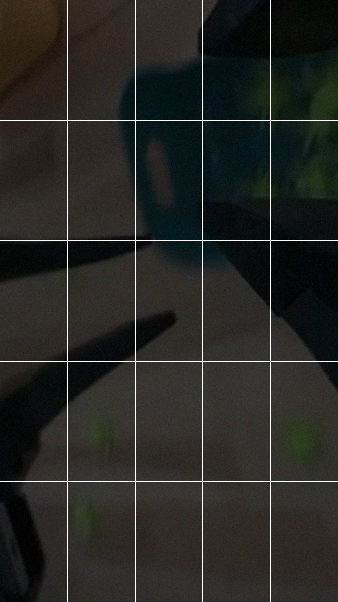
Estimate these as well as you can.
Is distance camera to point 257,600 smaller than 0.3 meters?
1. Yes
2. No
2. No
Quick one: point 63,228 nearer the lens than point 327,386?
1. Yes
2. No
2. No
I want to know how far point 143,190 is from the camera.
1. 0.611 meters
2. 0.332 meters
2. 0.332 meters
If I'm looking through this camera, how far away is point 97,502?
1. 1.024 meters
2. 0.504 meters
2. 0.504 meters
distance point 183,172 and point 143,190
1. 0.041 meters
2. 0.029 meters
2. 0.029 meters
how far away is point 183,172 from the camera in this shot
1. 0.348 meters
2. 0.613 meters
1. 0.348 meters
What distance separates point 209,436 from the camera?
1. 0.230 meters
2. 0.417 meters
2. 0.417 meters
